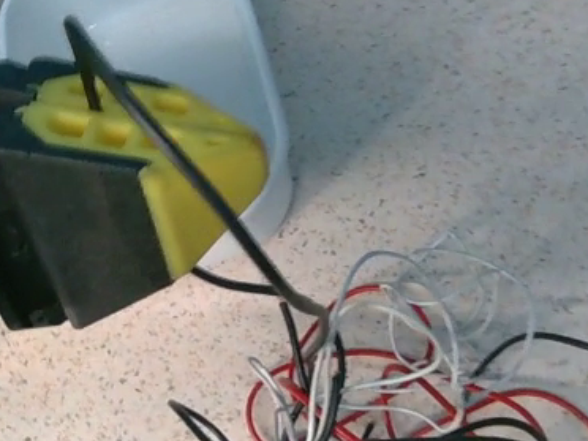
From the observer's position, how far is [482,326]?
322mm

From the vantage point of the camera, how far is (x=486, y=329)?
322 mm

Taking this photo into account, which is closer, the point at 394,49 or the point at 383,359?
the point at 383,359

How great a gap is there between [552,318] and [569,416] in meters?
0.048

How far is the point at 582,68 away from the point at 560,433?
20.2 centimetres

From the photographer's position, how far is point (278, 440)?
317 millimetres

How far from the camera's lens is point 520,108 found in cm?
36.7

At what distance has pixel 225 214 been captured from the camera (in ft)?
0.509

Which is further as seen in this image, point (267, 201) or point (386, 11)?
point (386, 11)

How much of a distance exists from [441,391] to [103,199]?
0.226m

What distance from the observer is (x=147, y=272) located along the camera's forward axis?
15.9cm

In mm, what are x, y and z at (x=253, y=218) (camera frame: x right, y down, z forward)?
(-21, -1, 320)

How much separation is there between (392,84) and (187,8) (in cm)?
16.4

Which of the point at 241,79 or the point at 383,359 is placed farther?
the point at 241,79

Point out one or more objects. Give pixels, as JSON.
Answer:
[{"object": "black cable", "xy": [234, 228]}]

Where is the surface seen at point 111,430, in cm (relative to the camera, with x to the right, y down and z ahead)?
(-10.6, 12.2, 34.4)

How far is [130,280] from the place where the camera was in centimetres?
16.0

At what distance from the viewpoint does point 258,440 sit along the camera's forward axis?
0.321 metres
